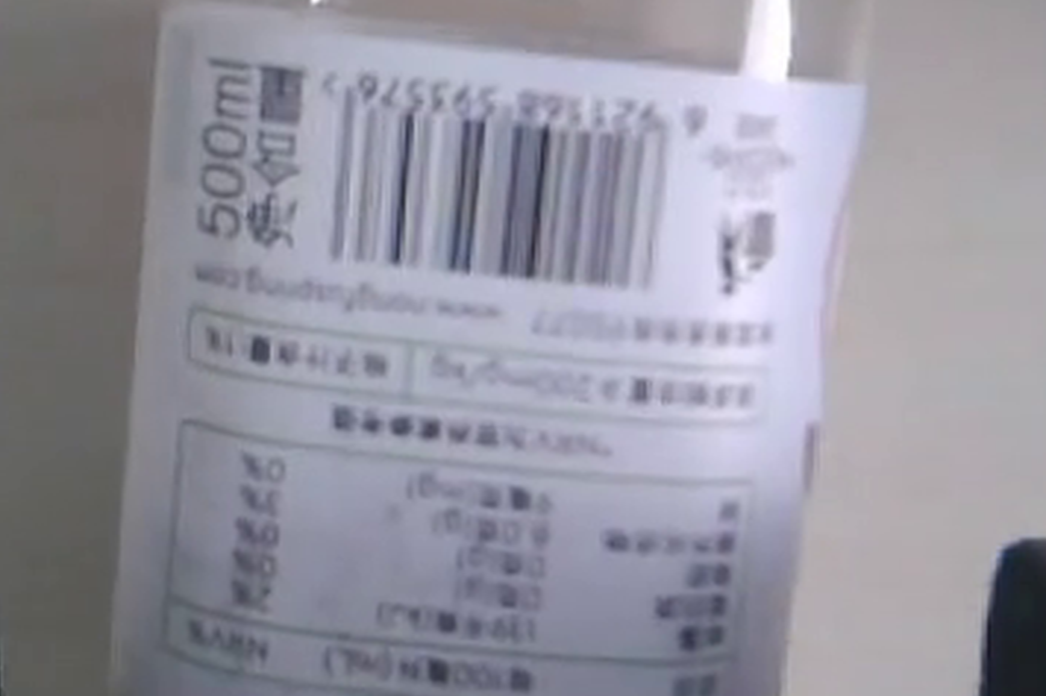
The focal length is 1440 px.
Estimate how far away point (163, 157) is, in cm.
12.2
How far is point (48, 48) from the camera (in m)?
0.174
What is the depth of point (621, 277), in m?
0.114
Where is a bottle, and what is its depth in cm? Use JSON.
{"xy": [509, 121], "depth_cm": 11.2}
